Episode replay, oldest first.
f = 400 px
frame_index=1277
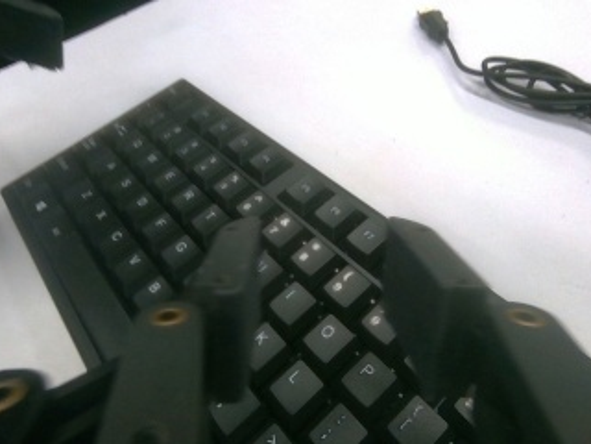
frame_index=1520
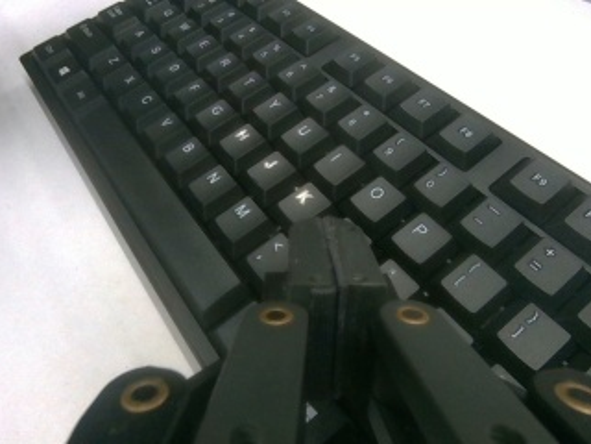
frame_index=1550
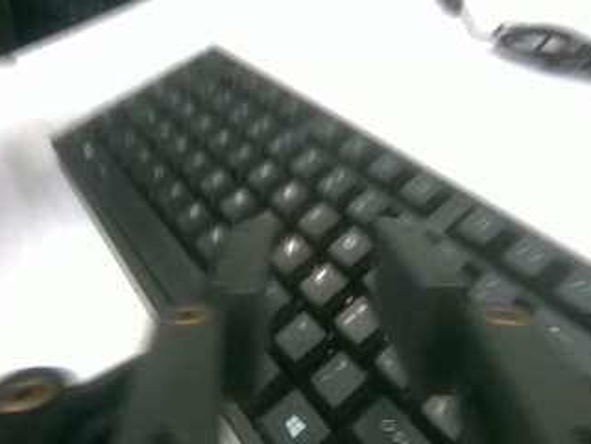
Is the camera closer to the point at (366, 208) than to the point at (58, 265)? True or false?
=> True
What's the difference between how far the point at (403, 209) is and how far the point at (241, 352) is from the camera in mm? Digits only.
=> 92
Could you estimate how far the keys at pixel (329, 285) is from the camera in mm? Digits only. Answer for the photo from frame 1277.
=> 151
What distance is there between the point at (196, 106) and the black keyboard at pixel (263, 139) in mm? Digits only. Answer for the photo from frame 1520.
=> 37
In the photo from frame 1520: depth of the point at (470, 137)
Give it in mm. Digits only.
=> 137
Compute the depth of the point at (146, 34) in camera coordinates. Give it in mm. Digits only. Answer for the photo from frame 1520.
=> 195
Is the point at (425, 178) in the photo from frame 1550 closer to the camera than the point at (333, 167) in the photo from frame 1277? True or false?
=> True
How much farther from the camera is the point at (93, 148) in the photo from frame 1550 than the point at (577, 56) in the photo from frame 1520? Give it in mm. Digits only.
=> 39
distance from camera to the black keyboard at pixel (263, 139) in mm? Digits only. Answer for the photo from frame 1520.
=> 149
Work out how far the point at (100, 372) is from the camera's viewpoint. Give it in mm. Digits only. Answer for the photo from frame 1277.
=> 63
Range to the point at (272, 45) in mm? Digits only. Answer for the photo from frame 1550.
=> 306
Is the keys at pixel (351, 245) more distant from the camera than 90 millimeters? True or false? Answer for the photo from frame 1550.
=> True
